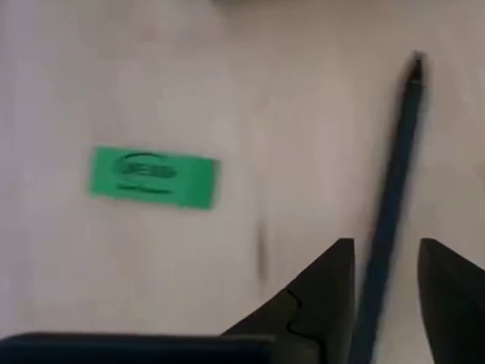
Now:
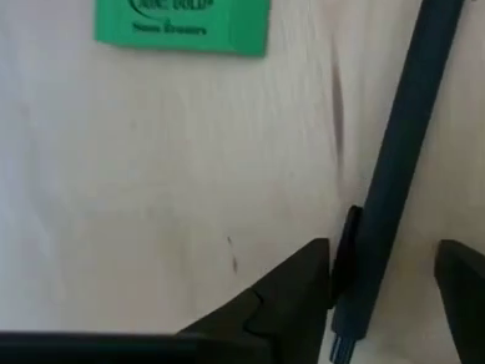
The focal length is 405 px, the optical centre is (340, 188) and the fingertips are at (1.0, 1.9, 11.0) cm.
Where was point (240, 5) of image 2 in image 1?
[196, 176]
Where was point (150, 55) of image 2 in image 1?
[128, 203]
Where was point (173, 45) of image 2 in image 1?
[146, 199]
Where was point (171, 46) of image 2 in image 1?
[144, 200]
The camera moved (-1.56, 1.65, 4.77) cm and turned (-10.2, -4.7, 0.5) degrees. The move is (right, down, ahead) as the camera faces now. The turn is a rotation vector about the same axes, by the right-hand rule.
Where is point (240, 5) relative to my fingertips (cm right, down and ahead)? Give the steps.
Match in image 1: (196, 176)
Lens distortion: small
Corrected for the turn = (196, 176) rotated by (10.2, 4.7, -0.5) degrees = (230, 105)
Parallax in y = 105 − 5 = 100 px
Pixels from centre = 105 − 188 = -83 px
Depth = (focal length × move down − pixels from centre × move ahead) ÷ parallax = (405 × 1.65 − (-83) × 4.77) ÷ 100 = (668.25 − (-395.91)) ÷ 100 = 1064.16 ÷ 100 = 10.6 cm
Right of the camera = (x − centre x) × depth ÷ focal length = (240 − 340) × 10.6 ÷ 405 = -2.6 cm
Down from the camera = (y − centre y) × depth ÷ focal length = (5 − 188) × 10.6 ÷ 405 = -4.8 cm
From the fingertips = (right, down, depth) − fingertips = (-2.6, -4.8, 10.6) − (1.0, 1.9, 11.0) = (-3.6, -6.7, -0.4) cm
If I closed now, would that point be between the fingertips? no
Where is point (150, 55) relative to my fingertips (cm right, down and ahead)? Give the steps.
Match in image 1: (128, 203)
Lens distortion: small
Corrected for the turn = (128, 203) rotated by (10.2, 4.7, -0.5) degrees = (167, 133)
Parallax in y = 133 − 55 = 78 px
Pixels from centre = 133 − 188 = -55 px
Depth = (focal length × move down − pixels from centre × move ahead) ÷ parallax = (405 × 1.65 − (-55) × 4.77) ÷ 78 = (668.25 − (-262.35)) ÷ 78 = 930.6 ÷ 78 = 11.9 cm
Right of the camera = (x − centre x) × depth ÷ focal length = (150 − 340) × 11.9 ÷ 405 = -5.6 cm
Down from the camera = (y − centre y) × depth ÷ focal length = (55 − 188) × 11.9 ÷ 405 = -3.9 cm
From the fingertips = (right, down, depth) − fingertips = (-5.6, -3.9, 11.9) − (1.0, 1.9, 11.0) = (-6.6, -5.8, 0.9) cm
If I closed now, would that point be between the fingertips? no
